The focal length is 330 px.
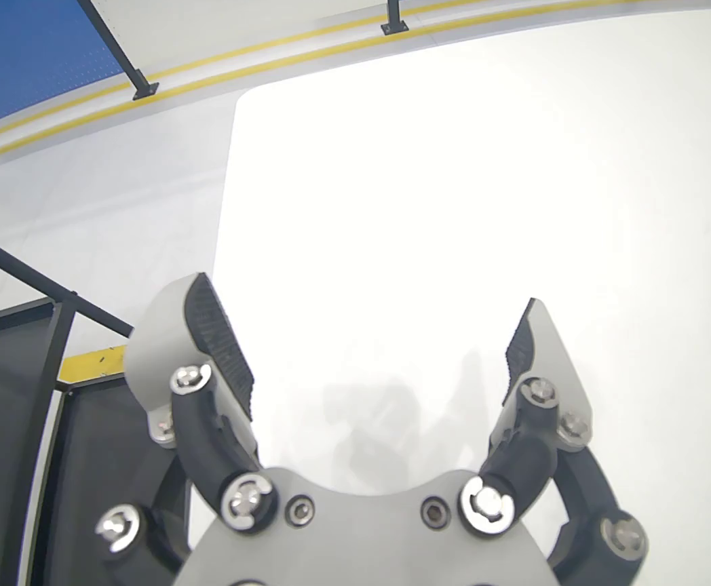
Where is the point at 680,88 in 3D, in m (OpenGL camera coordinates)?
(0.319, 0.201, -0.277)

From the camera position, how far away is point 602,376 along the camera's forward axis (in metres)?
0.160

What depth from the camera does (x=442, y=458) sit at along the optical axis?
0.152 m

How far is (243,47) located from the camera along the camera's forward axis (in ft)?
3.908

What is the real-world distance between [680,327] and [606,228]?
76mm

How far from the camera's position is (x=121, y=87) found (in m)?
1.216

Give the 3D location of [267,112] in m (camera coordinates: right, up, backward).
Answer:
(-0.093, 0.190, -0.334)

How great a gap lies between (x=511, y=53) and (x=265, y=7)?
1.205 m

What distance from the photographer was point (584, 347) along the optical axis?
0.556 feet

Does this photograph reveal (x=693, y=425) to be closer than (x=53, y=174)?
Yes

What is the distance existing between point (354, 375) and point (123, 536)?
4.93 inches

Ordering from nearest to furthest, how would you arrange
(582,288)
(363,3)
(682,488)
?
(682,488), (582,288), (363,3)

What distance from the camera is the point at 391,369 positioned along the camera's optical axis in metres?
0.178

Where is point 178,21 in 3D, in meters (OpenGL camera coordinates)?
(-0.621, 0.943, -1.060)

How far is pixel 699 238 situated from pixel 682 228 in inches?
0.48

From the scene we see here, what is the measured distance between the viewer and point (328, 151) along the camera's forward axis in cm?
28.6

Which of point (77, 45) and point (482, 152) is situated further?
point (77, 45)

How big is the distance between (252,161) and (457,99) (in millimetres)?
201

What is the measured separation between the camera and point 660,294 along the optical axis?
0.180 metres

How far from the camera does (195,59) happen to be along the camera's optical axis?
3.883 ft

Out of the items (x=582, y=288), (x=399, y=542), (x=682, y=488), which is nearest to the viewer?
(x=399, y=542)

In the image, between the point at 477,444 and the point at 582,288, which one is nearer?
the point at 477,444

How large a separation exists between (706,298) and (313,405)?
238 millimetres
